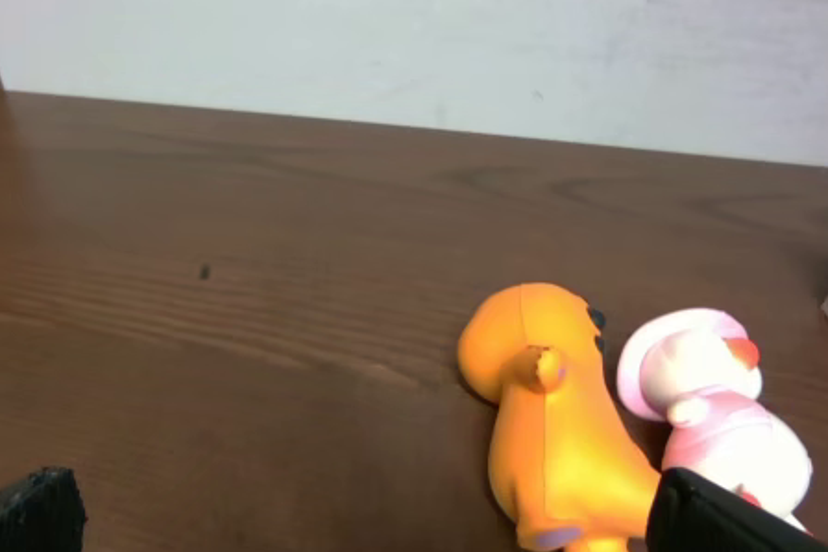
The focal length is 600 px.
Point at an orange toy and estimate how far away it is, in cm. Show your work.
Location: (575, 479)
Endpoints: (489, 461), (616, 415)
Size in the image = √((616 - 489)² + (461 - 415)²) = 135 px
True size ≈ 5.5 cm
Distance = focal length × true size / size in the image = 600 × 5.5 / 135 = 24.4 cm
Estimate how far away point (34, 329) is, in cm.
35.8
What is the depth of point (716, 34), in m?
0.50
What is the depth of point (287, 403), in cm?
31.5
